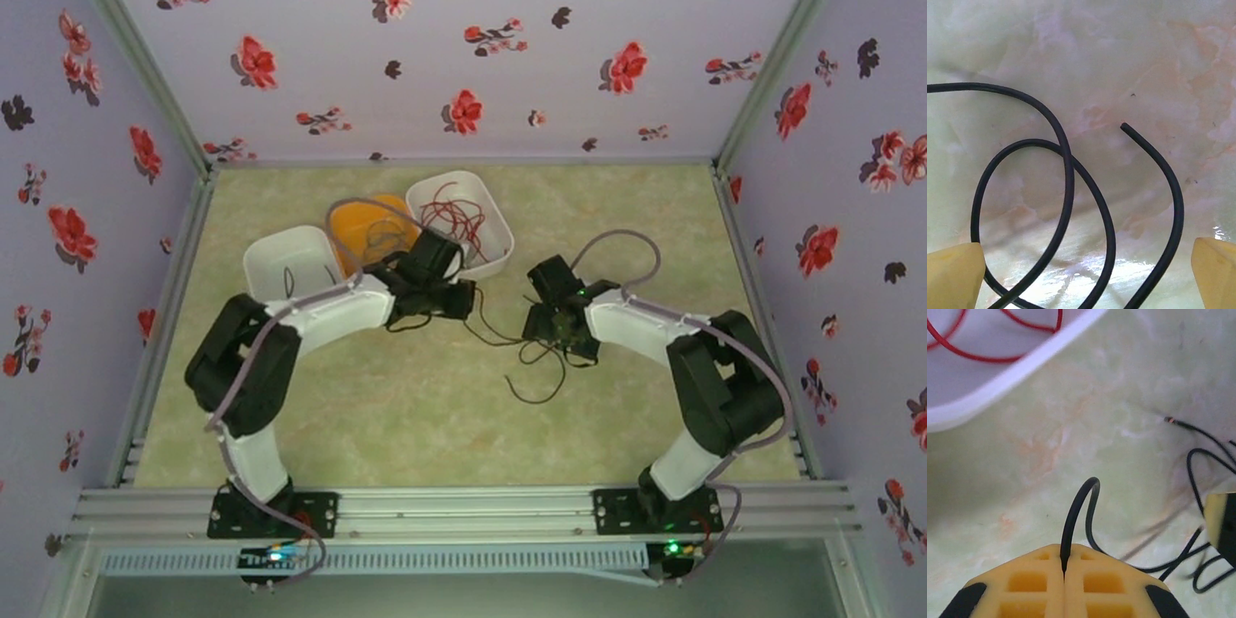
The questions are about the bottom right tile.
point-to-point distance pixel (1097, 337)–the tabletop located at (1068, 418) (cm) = 7.0
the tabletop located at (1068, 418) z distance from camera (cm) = 17.4
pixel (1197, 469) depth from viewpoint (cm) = 21.7
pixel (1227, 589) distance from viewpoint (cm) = 21.7
